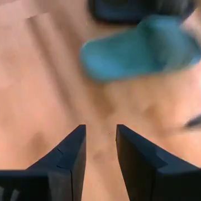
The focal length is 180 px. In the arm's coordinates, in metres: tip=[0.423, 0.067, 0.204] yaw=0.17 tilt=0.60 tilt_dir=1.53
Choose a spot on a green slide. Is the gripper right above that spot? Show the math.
Green slide: pixel (142, 47)
Going straight down, the gripper lands at: (76, 139)
Error right in the picture ≈ 0.121 m
Error up in the picture ≈ 0.174 m
Picture right, in the arm's axes = (cos(yaw), sin(yaw)) = (cos(0.17), sin(0.17)) = (0.986, 0.169)
Picture up, in the arm's axes = (-sin(yaw), cos(yaw)) = (-0.169, 0.986)
Move = error right × picture right + error up × picture up = 0.121 × (0.986, 0.169) + 0.174 × (-0.169, 0.986) = (0.090, 0.192) m
Goal = tip + move = (0.423, 0.067) + (0.090, 0.192) = (0.513, 0.259) m
Length of the move = √(0.090² + 0.192²) = 0.212 m
Lined up (within 0.02 m)? 0.212 ≥ 0.02, so no
